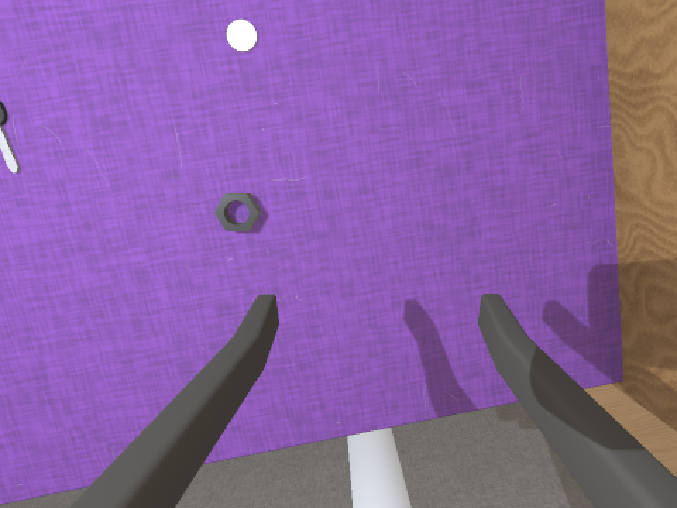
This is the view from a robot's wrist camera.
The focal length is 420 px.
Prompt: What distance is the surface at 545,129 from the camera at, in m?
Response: 0.303

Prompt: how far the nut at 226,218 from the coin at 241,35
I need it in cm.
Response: 12.1

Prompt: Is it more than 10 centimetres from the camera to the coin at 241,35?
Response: yes

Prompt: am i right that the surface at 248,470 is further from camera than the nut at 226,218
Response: yes

